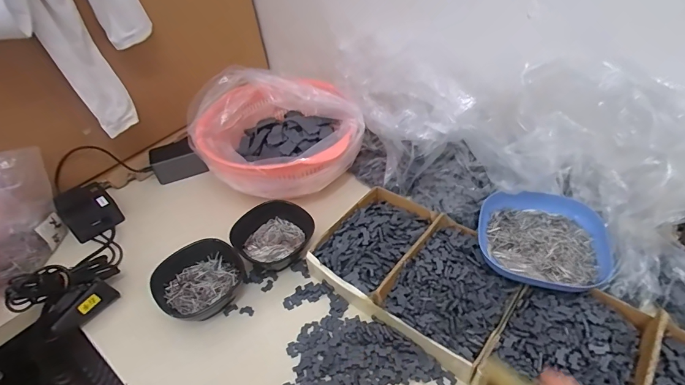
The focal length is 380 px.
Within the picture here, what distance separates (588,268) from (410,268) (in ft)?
0.651

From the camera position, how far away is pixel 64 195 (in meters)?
0.595

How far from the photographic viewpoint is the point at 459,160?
581 millimetres

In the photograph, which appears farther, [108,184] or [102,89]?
[108,184]

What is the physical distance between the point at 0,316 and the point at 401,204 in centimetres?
56.1

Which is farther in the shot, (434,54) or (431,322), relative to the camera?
(434,54)

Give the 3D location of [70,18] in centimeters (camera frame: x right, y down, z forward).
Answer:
(-37.3, -23.9, 52.4)

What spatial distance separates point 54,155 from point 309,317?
1.640 feet

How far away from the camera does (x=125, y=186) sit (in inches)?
26.81

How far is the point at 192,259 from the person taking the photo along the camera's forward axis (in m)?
0.517

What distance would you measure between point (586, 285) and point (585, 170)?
0.162 metres

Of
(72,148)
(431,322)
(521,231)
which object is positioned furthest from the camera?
(72,148)

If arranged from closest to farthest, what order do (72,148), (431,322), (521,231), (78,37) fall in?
(431,322), (521,231), (78,37), (72,148)

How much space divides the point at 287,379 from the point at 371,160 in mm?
364

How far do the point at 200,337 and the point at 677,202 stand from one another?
59.5 centimetres

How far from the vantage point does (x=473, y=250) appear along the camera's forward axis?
48.3 centimetres

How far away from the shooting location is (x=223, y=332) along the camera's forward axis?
0.477m

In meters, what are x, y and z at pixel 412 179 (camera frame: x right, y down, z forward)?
(0.109, -0.021, 0.598)

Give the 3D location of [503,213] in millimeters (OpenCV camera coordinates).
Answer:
(214, 27, 507)

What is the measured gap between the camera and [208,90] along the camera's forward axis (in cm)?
64.4

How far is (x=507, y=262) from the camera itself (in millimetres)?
460

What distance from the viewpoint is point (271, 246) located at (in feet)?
1.770

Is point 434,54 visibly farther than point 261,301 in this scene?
Yes
